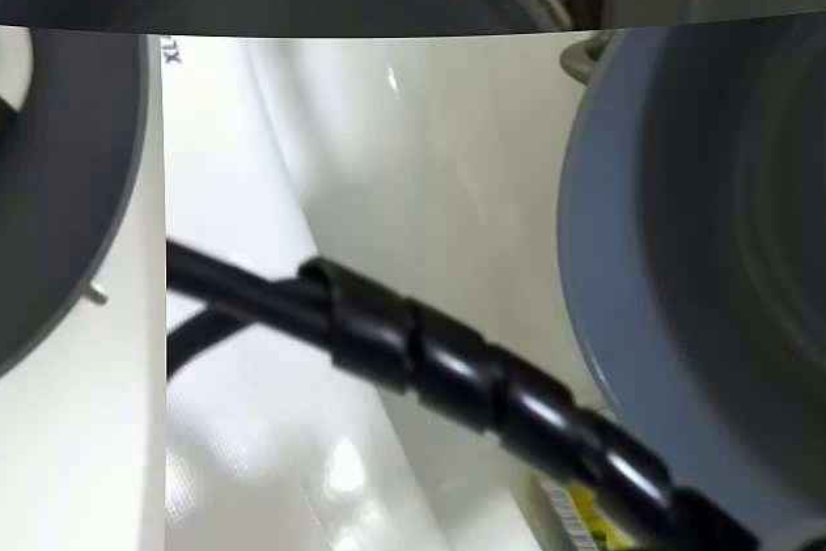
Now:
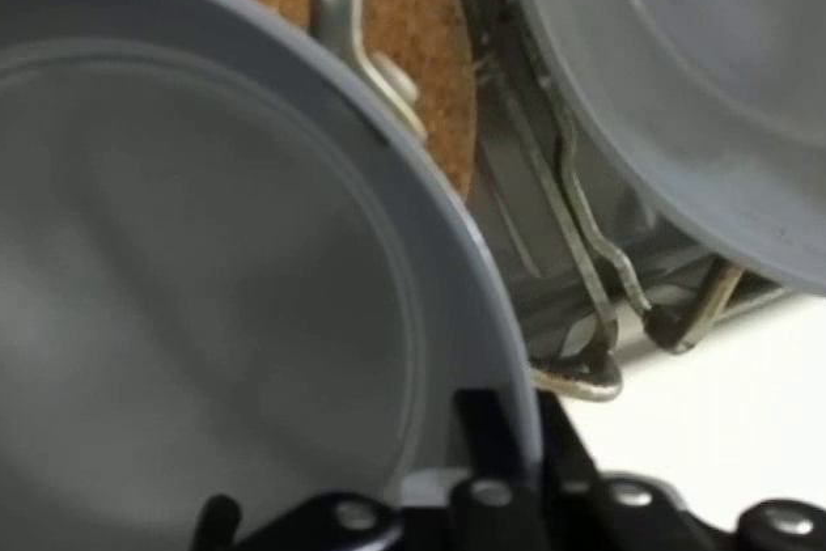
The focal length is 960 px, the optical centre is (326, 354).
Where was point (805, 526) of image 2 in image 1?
on the gripper
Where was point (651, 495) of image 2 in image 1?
on the gripper
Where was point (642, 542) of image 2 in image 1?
on the gripper
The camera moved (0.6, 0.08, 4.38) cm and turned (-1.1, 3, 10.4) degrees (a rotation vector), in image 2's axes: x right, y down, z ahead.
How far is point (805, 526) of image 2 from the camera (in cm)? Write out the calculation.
In image 1: it moves with the camera, so can't triangulate
Depth by eye ≈ 11.8 cm
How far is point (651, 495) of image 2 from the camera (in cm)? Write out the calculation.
In image 1: it moves with the camera, so can't triangulate
Depth by eye ≈ 12.8 cm
